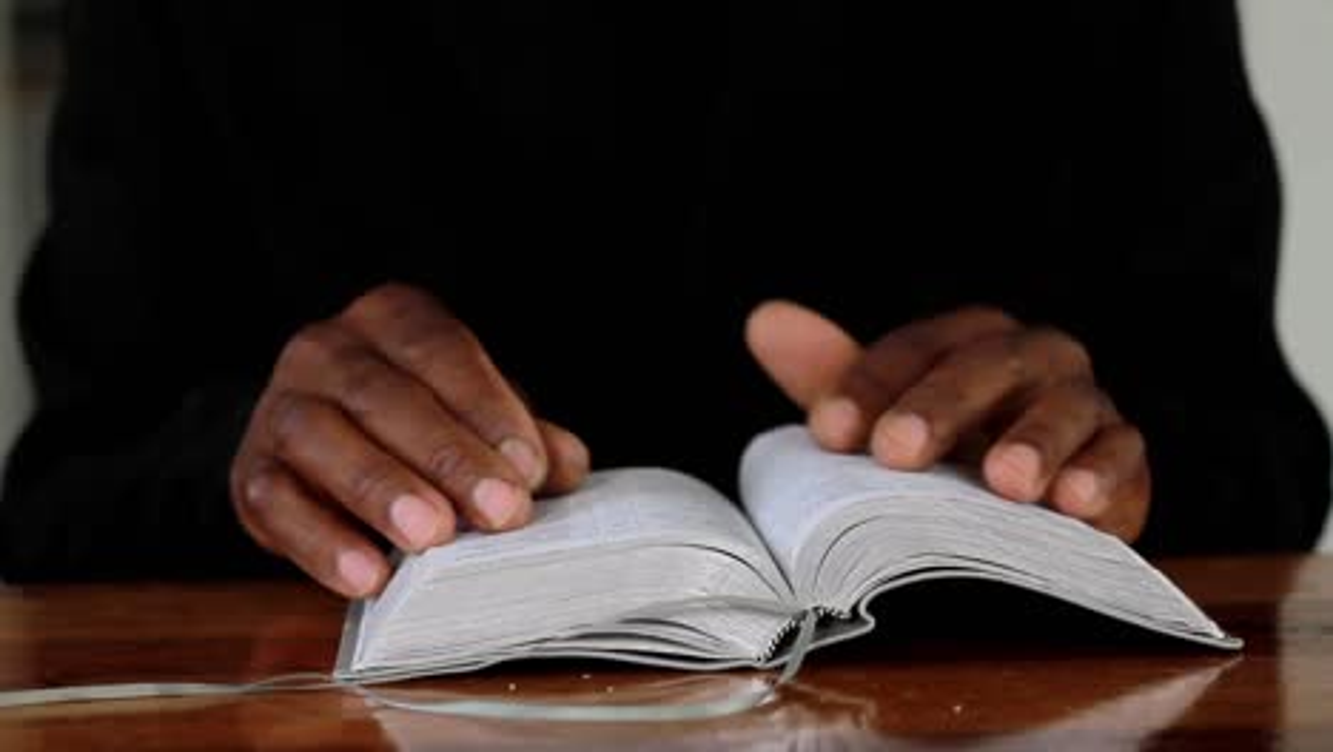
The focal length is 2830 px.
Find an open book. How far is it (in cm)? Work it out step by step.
Pixel: (739, 565)
Edges: (354, 608), (1149, 565)
Apparent span = sqrt((1149 - 354)^2 + (608 - 565)^2) = 796 px
Physical span: about 21.5 cm
Depth = focal length * physical span / apparent span = 2830 * 21.5 / 796 = 76.4 cm
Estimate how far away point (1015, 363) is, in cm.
90.0
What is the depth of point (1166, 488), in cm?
102.9
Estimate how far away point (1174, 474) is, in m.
1.03
